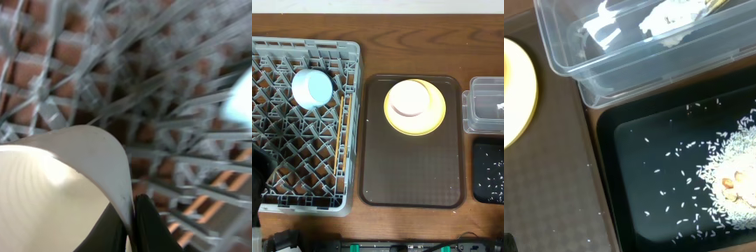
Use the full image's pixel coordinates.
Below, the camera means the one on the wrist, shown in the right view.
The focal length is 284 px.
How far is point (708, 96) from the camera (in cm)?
35.6
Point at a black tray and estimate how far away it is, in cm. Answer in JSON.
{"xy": [656, 217], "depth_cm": 34.4}
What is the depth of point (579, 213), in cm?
36.0
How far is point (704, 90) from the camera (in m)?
0.35
